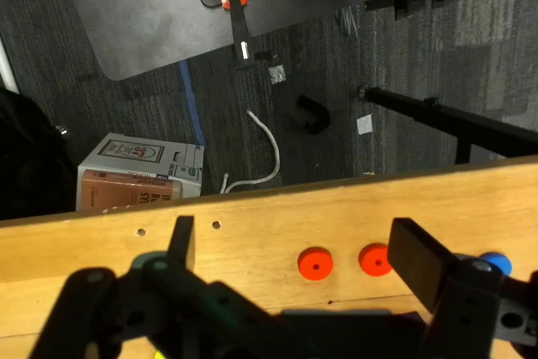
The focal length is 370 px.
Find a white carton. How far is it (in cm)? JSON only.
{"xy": [125, 155], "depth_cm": 111.2}
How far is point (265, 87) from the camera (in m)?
1.231
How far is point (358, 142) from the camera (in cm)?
131.4
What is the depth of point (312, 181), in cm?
137.1
